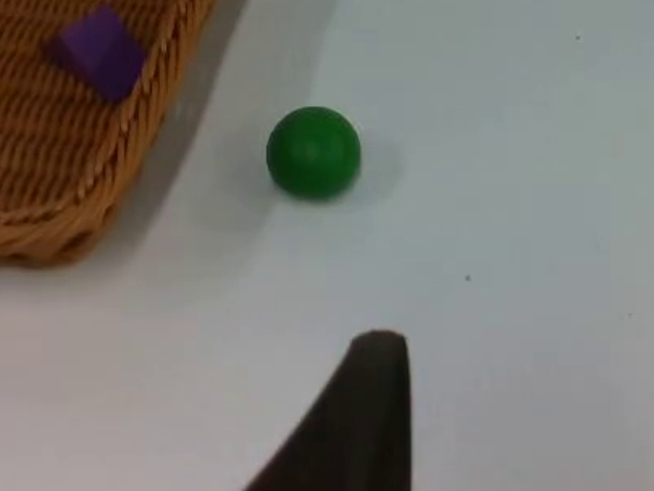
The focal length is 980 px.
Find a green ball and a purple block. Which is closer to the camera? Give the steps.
Green ball: at (314, 151), depth ≈ 44.2 cm
Purple block: at (94, 49), depth ≈ 48.7 cm
Comparison: 44.2 < 48.7
Answer: green ball
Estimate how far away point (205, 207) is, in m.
0.461
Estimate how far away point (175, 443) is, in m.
0.385
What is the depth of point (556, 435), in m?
0.393
